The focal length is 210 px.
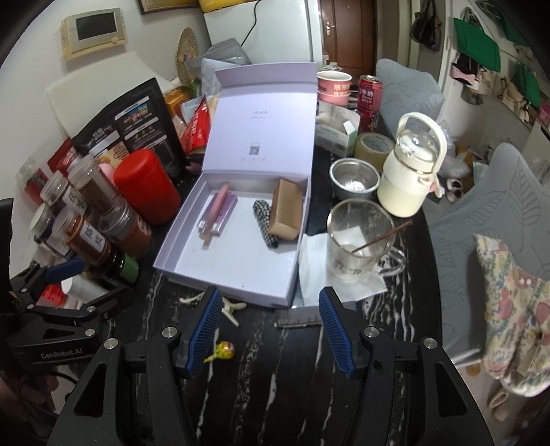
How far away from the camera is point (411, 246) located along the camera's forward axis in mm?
321

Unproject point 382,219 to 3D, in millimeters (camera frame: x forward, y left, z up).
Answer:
(247, -144, 19)

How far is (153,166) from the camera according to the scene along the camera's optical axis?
13.22 inches

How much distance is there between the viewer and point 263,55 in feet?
2.33

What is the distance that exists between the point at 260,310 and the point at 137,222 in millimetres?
279

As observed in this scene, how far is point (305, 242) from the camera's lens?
338 mm

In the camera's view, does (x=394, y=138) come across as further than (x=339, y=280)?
Yes

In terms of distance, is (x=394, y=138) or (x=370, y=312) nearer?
(x=370, y=312)

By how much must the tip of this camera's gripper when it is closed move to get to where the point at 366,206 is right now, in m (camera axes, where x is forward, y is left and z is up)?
(0.125, -0.124, 0.073)

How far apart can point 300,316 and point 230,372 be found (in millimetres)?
134

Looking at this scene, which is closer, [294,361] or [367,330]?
[367,330]

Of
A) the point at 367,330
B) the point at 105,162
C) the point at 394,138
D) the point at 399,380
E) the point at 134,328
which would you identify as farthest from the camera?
the point at 394,138

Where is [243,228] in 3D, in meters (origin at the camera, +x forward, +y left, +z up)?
(0.383, 0.049, 0.010)

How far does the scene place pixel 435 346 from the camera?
0.06 m

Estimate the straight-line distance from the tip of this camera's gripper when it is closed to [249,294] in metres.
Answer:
0.15

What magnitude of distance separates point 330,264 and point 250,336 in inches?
6.17

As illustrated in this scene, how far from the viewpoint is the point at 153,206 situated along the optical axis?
14.76 inches

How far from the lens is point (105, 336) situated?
0.945 feet

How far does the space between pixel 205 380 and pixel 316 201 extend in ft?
1.22

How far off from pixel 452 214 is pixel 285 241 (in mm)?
455

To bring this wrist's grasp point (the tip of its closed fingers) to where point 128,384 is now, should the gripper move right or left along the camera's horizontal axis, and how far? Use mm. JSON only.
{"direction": "left", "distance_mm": 56}

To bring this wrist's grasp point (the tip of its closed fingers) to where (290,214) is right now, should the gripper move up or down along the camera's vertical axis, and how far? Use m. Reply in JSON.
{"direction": "up", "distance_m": 0.067}

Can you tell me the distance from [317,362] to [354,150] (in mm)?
444

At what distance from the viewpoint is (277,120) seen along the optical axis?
1.216 ft

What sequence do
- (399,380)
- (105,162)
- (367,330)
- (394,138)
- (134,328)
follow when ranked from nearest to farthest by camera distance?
1. (367,330)
2. (399,380)
3. (134,328)
4. (105,162)
5. (394,138)

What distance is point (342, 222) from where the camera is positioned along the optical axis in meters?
0.28

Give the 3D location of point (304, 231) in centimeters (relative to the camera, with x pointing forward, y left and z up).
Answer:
(33.6, -5.4, 0.4)
